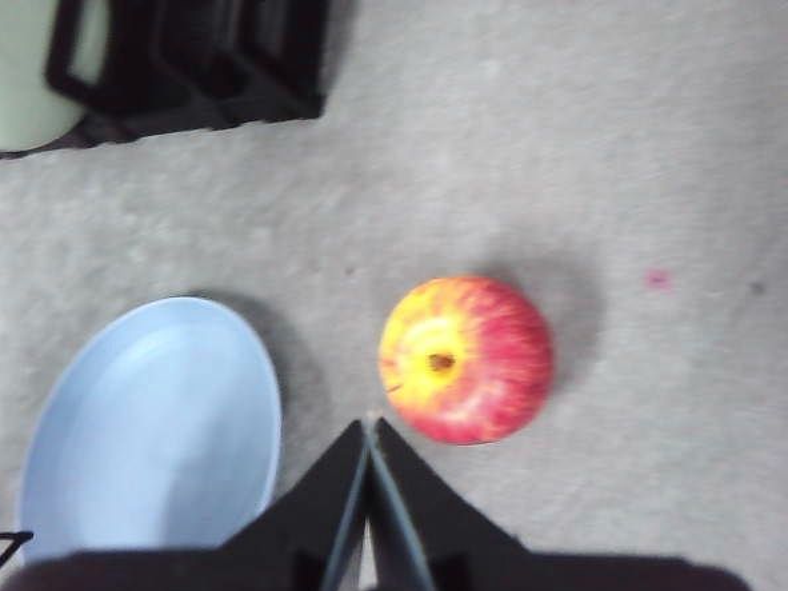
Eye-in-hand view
Operator: In the photo, does the rack @ x=203, y=60 appear to the left of the hand?
Options: Yes | No
Robot: Yes
Operator: gripper to the green plate @ x=2, y=68: go left or go right?
Options: left | right
Robot: left
Operator: What depth does the camera see the rack @ x=203, y=60 at?
Options: 1.76m | 0.18m | 0.82m | 0.38m
Robot: 0.38m
Operator: How far left or right should I steer the arm to line up with the apple @ x=467, y=358?
Options: 0.04m to the right | 0.04m to the left
Robot: 0.04m to the right
Operator: How far left/right must the TCP travel to sit in line with the blue plate @ x=155, y=420?
Options: 0.14m to the right | 0.14m to the left
Robot: 0.14m to the left
Operator: Depth estimate for the blue plate @ x=155, y=420, please.
Options: 0.41m | 0.23m
Robot: 0.41m
Operator: how far is the green plate @ x=2, y=68 in front of gripper along the direction its pointing
Options: 0.44m | 0.28m | 0.17m | 0.70m
Robot: 0.28m
